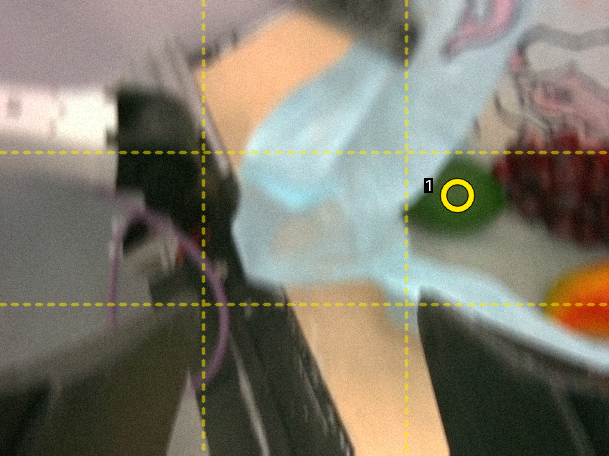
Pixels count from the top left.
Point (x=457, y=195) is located 23cm from the end effector's fingertips.
